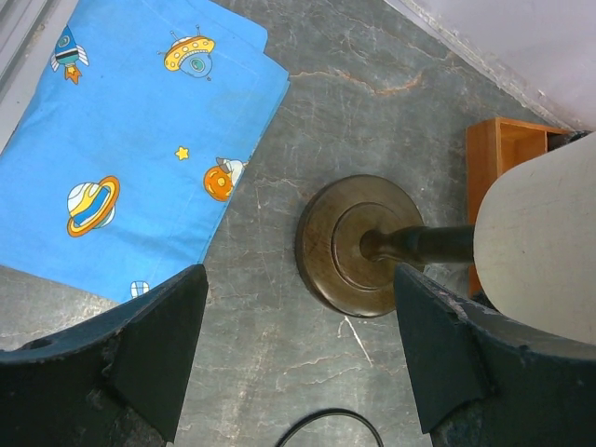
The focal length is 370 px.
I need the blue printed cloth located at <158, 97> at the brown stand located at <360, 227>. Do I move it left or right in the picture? Right
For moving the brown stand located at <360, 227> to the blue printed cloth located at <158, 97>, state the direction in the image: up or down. Up
